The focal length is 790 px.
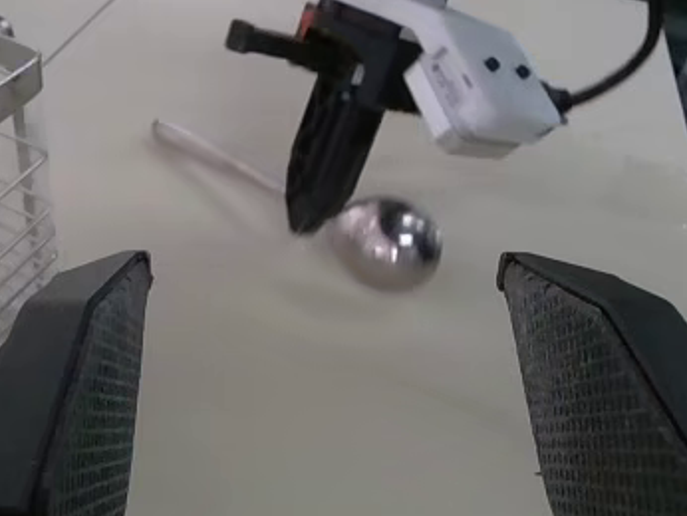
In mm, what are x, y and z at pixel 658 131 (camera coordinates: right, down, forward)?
(196, -80, 513)

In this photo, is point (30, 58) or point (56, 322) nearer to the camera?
point (56, 322)

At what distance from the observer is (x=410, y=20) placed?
0.307 m

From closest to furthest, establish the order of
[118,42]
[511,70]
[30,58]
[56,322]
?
[56,322] → [30,58] → [511,70] → [118,42]

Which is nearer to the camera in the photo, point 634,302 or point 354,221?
point 634,302

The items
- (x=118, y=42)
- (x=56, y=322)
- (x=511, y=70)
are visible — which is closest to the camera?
(x=56, y=322)

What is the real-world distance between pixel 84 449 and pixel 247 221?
1.016 ft

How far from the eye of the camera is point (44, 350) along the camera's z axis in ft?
0.229

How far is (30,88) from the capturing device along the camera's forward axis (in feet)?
0.693

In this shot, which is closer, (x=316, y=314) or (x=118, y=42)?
(x=316, y=314)

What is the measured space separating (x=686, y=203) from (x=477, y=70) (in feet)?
0.708

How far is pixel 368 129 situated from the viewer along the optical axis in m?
0.336

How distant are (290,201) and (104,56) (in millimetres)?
186

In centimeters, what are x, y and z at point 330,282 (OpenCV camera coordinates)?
(-0.6, 1.1, 35.3)

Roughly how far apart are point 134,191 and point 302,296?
0.104 metres

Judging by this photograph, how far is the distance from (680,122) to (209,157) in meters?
0.313

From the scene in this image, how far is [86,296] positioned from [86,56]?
431 mm

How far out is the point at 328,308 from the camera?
0.341m

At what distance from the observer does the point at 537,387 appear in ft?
0.326

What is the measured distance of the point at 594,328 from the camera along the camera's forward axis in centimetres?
8.1

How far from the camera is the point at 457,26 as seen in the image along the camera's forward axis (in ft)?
1.002

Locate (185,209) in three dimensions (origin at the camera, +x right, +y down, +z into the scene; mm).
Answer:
(-77, -23, 375)

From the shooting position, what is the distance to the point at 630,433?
7.4 centimetres
